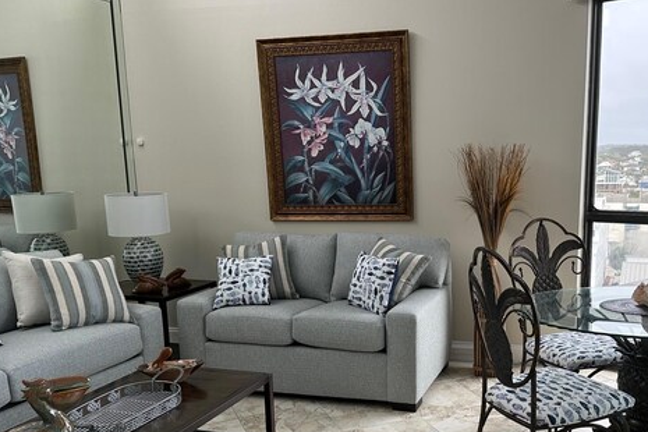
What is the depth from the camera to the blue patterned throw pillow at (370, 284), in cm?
406.2
